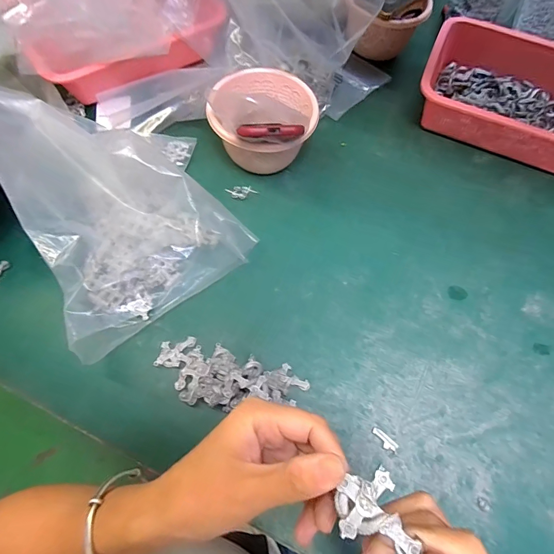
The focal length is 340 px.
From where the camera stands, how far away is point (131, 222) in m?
0.425

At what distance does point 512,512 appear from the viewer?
35.6 centimetres

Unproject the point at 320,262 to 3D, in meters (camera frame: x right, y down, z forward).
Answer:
(0.059, -0.020, 0.467)

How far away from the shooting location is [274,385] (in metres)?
0.377

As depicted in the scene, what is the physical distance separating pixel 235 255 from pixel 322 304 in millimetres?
129

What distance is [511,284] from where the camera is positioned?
0.470 meters

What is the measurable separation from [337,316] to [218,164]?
0.294 metres

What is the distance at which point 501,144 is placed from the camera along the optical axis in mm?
563

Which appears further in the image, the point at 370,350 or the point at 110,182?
the point at 370,350

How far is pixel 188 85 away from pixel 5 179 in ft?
0.951

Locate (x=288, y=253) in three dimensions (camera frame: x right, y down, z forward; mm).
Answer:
(15, -32, 466)

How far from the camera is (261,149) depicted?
44.3cm

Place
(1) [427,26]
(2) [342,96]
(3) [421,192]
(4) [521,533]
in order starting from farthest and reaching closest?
(1) [427,26], (2) [342,96], (3) [421,192], (4) [521,533]

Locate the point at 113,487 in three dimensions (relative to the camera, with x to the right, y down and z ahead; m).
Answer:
(-0.112, 0.144, 0.231)

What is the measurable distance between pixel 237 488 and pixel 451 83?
0.709m

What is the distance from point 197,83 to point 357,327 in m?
0.440

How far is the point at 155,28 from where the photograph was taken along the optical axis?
52.5 centimetres

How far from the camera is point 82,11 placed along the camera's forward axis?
43.3cm

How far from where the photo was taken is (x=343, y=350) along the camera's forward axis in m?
0.418

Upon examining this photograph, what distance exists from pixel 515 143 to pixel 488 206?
0.447 ft

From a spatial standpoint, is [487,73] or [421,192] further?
[487,73]

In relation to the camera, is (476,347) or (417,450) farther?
(476,347)

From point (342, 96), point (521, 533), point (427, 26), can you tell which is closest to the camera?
point (521, 533)
